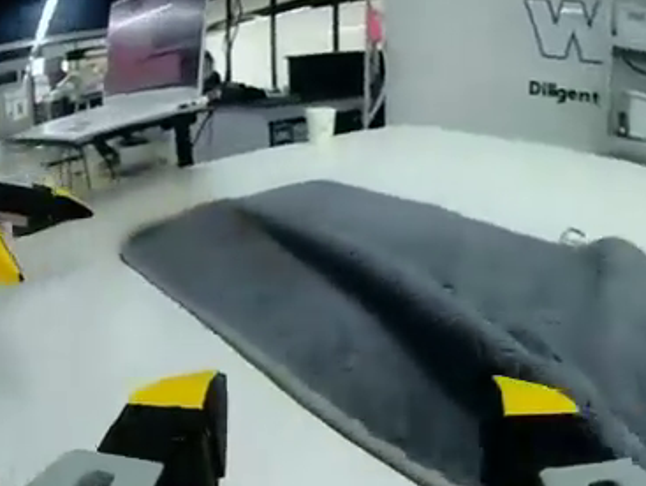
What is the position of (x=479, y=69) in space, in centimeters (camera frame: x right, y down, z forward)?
(115.1, -126.4, 236.1)

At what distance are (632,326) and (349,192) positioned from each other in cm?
37.5

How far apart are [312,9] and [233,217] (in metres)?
4.211

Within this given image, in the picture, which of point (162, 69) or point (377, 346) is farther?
point (162, 69)

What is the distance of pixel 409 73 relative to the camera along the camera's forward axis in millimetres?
2669

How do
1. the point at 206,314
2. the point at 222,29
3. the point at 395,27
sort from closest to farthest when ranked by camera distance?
the point at 206,314
the point at 395,27
the point at 222,29

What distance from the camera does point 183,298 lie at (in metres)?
0.263

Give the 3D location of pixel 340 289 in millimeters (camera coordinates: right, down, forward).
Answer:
(13, 34, 272)

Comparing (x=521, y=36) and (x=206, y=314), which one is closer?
(x=206, y=314)

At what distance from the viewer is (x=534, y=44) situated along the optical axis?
80.21 inches

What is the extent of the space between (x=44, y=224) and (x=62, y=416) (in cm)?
37.9

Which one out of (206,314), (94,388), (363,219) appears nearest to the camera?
(94,388)

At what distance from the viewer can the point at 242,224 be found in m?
0.390

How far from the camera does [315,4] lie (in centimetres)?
363.8

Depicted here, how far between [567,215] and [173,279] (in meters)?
0.458

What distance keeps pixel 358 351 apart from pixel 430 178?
42.1 centimetres

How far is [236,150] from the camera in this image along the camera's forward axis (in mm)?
2413

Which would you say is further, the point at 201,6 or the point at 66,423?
the point at 201,6

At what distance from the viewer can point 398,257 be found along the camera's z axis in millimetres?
311

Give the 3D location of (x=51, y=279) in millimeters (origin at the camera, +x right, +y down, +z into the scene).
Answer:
(-260, 41, 289)

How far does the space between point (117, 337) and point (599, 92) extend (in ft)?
9.094

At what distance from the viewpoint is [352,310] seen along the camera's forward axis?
248mm

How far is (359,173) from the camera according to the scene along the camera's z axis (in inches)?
23.80
